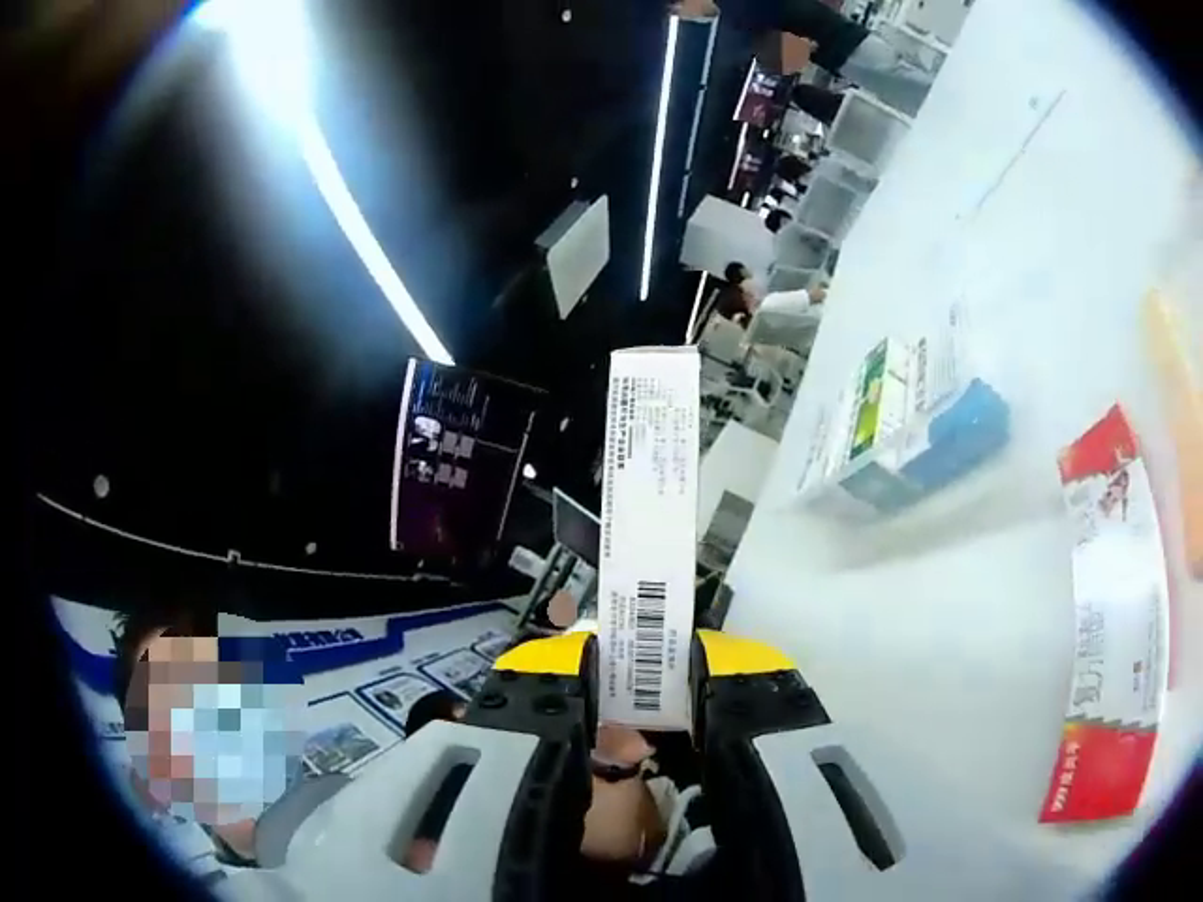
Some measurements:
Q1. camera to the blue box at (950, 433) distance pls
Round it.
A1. Roughly 7 inches.

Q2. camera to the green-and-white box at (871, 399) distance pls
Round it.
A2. Roughly 10 inches.

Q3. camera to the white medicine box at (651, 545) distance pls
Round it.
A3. Roughly 4 inches.

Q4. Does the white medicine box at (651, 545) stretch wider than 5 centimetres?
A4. No.

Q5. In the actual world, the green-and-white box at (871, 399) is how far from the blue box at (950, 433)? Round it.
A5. Roughly 4 inches.

